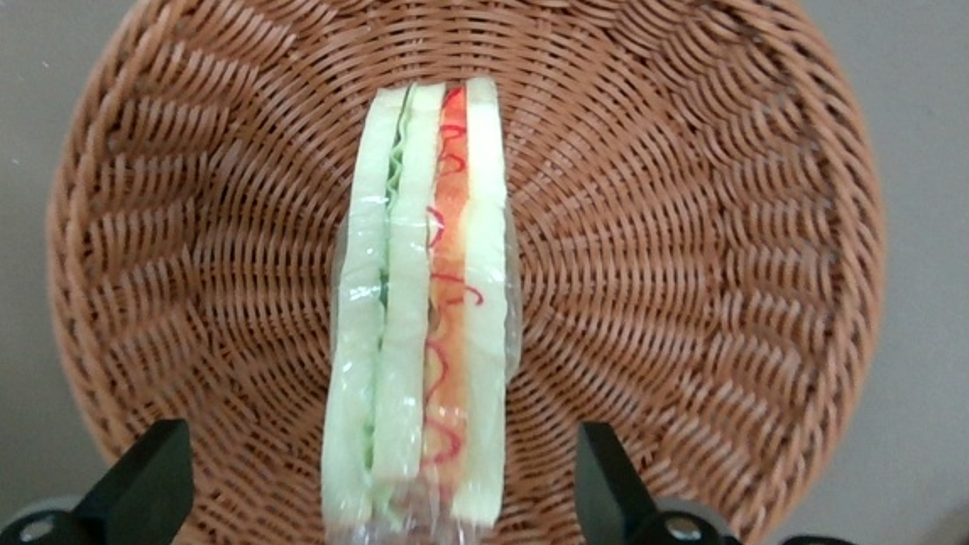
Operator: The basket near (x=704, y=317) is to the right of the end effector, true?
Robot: yes
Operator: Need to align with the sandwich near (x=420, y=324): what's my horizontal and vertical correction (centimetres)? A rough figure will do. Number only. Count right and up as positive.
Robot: (1, 2)
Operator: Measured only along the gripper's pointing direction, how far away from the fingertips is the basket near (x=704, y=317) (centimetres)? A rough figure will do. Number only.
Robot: 11
